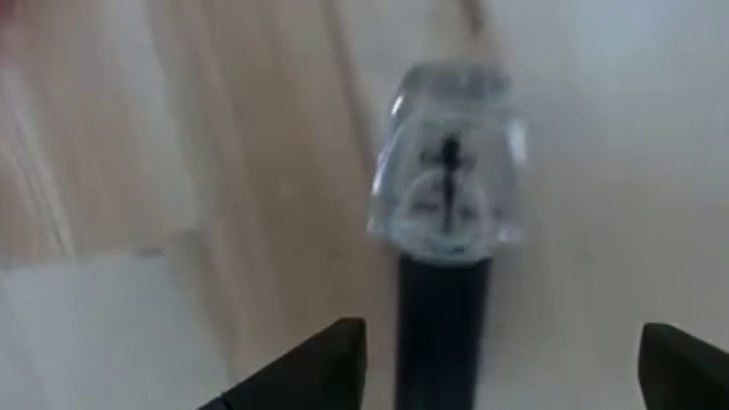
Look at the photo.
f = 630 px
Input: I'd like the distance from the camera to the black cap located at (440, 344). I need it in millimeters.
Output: 107 mm.
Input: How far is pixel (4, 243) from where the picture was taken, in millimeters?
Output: 132 mm.
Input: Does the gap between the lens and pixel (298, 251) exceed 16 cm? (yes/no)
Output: No.
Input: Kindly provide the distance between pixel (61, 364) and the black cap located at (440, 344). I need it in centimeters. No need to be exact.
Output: 8 cm.
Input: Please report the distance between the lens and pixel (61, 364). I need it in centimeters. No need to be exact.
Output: 13 cm.
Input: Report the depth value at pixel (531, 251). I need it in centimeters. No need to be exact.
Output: 11 cm.
